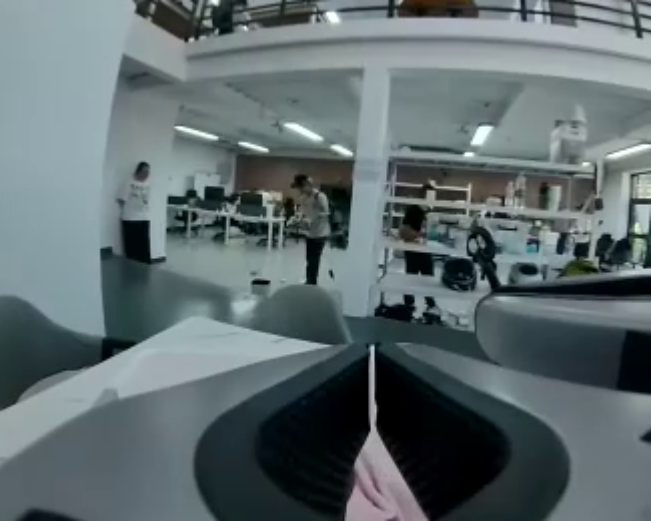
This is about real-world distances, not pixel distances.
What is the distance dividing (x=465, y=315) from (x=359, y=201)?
5.370ft

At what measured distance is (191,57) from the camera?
2967 millimetres

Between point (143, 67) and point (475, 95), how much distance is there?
3972mm

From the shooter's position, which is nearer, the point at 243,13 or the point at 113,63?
the point at 113,63

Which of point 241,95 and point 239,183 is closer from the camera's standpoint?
point 241,95

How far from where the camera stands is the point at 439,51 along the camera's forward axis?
2092mm

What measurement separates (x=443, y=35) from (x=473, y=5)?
77.6cm

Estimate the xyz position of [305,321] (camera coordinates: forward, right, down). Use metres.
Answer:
(1.187, -0.078, 0.234)

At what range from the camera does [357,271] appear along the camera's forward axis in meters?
2.77

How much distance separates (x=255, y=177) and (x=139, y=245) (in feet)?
11.58

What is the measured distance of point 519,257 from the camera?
90.05 inches

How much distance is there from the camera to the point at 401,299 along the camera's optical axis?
3.64 m

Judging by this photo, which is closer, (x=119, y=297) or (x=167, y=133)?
(x=119, y=297)

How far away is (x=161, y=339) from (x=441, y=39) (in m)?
2.83

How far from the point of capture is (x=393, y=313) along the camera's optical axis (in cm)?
312.7

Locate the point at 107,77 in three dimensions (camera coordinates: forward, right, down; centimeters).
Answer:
(116.8, -110.7, -82.1)

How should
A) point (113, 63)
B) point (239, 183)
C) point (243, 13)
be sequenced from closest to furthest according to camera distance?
point (113, 63)
point (243, 13)
point (239, 183)

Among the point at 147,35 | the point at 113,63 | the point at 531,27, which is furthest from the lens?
the point at 147,35

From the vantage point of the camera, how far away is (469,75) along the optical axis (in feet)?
7.05

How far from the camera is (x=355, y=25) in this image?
87.26 inches

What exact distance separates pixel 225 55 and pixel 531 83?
325.4 centimetres

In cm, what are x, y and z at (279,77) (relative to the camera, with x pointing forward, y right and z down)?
(280.9, -53.9, -189.1)

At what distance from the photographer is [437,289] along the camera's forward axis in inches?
108.78
